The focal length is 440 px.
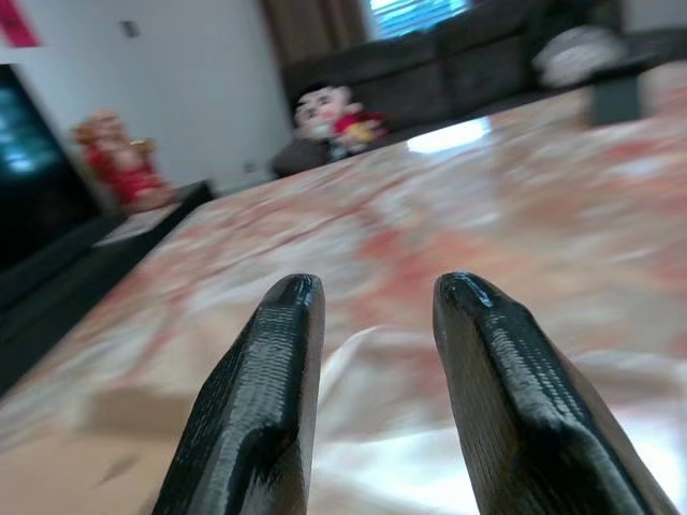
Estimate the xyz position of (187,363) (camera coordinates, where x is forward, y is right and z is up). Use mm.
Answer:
(340, -124, -85)

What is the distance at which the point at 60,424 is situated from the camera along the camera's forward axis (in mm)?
308

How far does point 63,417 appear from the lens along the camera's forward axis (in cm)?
33.0

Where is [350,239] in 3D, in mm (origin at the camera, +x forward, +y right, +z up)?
(453, 4, 15)

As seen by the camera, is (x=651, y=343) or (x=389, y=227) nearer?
(x=651, y=343)

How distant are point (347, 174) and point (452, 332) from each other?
625 mm

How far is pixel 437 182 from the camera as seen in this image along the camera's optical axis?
0.527 m

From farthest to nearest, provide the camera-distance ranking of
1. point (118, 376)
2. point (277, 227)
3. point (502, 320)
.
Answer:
point (277, 227)
point (118, 376)
point (502, 320)

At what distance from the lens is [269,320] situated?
70 mm

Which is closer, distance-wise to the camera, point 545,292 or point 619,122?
point 545,292

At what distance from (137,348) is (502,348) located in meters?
0.395

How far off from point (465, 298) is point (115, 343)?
0.423 metres

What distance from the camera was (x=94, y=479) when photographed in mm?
239

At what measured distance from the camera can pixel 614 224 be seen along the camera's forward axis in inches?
12.85

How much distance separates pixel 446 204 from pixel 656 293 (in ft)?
0.781

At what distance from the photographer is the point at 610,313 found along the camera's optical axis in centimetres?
24.3

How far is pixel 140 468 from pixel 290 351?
0.229 meters

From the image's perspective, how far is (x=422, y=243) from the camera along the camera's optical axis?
39.7 centimetres

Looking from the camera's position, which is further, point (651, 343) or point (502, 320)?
point (651, 343)

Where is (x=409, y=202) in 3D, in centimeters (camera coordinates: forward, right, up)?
(50.1, 7.3, 6.0)

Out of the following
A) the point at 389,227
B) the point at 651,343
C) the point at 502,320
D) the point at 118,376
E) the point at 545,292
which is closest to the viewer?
the point at 502,320

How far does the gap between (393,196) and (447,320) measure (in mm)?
450

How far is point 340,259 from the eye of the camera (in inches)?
16.54
